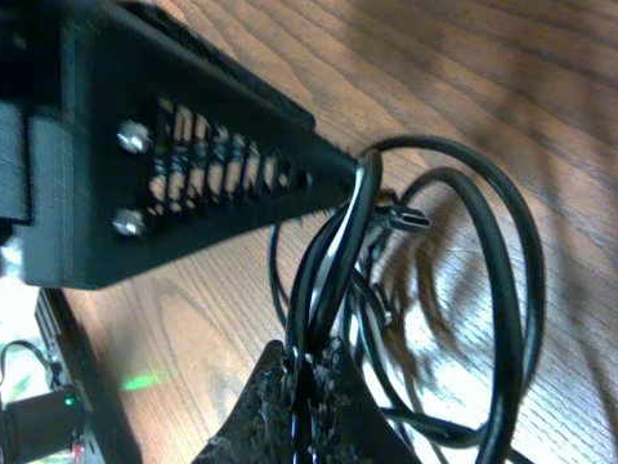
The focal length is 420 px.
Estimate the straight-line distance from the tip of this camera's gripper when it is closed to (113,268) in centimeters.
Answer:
5.0

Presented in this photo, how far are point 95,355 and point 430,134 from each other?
1.487 ft

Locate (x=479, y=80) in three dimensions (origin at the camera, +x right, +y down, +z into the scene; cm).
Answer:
(7.6, -6.8, 18.8)

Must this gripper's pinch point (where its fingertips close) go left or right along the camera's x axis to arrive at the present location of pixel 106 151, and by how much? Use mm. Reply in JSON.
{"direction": "left", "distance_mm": 38}

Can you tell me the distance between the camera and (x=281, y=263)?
27.1cm

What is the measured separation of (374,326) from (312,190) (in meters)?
0.128

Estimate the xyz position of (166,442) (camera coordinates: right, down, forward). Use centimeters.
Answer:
(-12.8, 18.9, 37.1)

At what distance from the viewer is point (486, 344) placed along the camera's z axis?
0.187 metres

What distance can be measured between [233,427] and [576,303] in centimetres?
15.5

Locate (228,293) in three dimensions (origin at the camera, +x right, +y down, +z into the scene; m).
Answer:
(-0.060, 0.045, 0.309)

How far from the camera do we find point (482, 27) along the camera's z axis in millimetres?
188

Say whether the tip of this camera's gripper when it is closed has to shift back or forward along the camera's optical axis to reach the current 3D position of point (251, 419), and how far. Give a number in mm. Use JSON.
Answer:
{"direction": "back", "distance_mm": 34}

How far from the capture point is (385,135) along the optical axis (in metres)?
0.220

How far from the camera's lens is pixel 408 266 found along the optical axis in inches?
8.32

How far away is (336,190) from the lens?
0.119m

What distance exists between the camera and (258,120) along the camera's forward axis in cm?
10.0

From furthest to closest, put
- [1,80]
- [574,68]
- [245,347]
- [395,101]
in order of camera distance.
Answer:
[245,347] → [395,101] → [574,68] → [1,80]

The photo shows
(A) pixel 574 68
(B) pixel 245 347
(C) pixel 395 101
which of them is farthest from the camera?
(B) pixel 245 347

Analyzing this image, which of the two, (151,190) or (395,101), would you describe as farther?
(395,101)

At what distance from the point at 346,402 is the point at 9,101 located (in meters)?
0.083

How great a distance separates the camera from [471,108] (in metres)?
0.191

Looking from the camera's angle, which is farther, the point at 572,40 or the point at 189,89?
the point at 572,40

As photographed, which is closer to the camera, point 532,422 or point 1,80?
point 1,80

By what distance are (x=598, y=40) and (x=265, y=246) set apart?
202 millimetres

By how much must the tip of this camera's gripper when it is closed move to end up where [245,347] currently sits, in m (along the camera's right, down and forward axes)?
(-0.043, 0.048, 0.202)

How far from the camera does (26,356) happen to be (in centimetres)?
50.4

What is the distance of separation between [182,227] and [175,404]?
308mm
